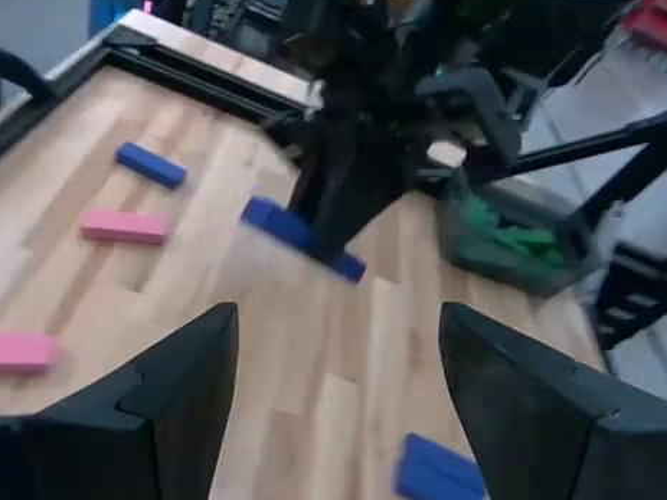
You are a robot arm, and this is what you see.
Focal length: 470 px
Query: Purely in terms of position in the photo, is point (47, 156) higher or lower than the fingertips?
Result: In the photo, point (47, 156) appears higher than the fingertips.
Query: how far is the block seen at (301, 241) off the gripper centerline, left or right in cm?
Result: For the block seen at (301, 241): 1.0 cm to the left.
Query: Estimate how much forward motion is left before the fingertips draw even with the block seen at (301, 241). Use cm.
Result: Looks like 13.6 cm.
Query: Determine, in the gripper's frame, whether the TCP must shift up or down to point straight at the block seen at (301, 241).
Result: In the tool frame, pointing straight at the block seen at (301, 241) requires the gripper to move down.
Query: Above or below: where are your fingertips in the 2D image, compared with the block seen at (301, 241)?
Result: The fingertips appear below the block seen at (301, 241) in the 2D image.
